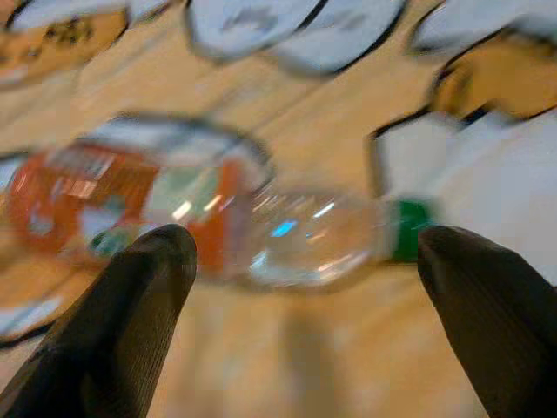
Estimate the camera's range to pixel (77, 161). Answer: Around 204mm
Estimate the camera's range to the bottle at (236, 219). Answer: Around 185mm
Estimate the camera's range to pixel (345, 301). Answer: Around 160mm
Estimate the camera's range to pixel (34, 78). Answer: Around 302mm
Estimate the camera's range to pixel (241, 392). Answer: Around 146mm
